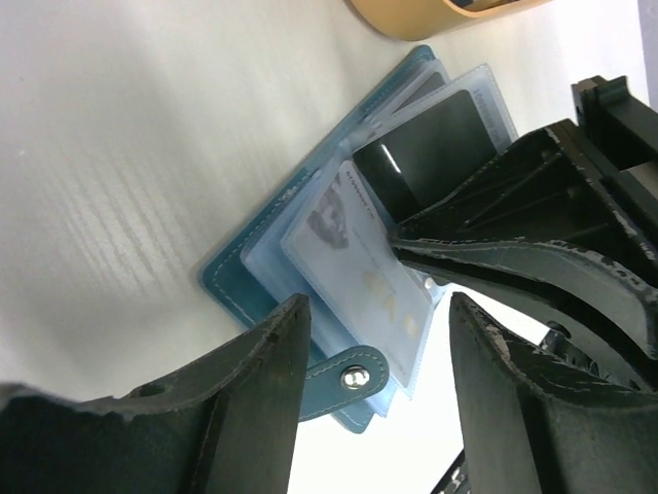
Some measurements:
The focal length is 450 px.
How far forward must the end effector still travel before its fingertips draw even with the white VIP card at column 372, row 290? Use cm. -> about 2.3cm
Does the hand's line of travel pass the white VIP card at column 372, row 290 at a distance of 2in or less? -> yes
